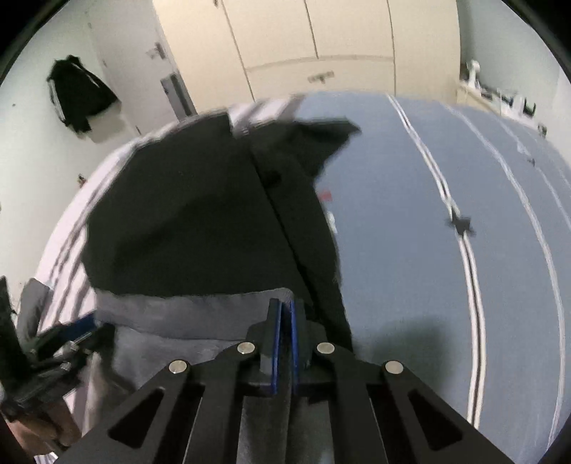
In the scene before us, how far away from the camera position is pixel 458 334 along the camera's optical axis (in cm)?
14.1

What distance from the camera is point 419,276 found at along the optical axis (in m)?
0.18

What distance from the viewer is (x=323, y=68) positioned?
85.4 cm

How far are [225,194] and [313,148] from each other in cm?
18.9

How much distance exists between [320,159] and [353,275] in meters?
0.19

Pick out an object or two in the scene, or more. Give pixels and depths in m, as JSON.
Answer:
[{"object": "black garment", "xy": [186, 221], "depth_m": 0.178}, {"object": "blue-grey cover", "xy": [410, 213], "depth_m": 0.224}]

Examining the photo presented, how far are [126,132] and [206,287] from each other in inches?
104.75

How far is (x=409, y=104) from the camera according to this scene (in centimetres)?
39.9

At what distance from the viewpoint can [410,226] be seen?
21.5 centimetres

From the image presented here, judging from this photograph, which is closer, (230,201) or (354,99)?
(230,201)

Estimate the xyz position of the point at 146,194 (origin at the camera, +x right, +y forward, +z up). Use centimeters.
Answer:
(-14.2, 18.9, 5.4)

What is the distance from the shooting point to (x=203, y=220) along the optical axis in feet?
0.60

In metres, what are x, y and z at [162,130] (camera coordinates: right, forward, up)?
(-0.465, 0.651, 0.439)

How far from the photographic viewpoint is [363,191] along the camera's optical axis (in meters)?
0.26

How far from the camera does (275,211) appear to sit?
0.22m

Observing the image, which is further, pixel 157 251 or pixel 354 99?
pixel 354 99

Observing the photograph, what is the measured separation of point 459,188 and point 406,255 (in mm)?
152

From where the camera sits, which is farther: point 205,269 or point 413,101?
point 413,101
